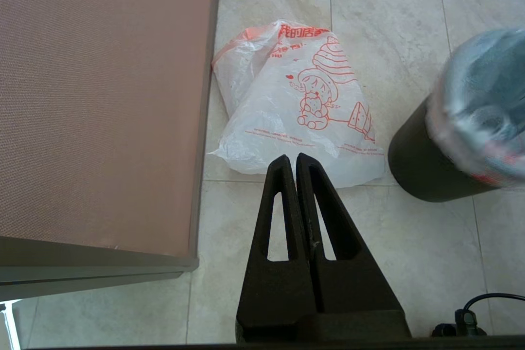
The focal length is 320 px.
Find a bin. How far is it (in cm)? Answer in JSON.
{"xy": [423, 166], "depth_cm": 59.1}
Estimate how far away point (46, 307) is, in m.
0.63
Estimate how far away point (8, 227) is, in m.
0.19
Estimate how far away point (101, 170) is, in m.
0.28
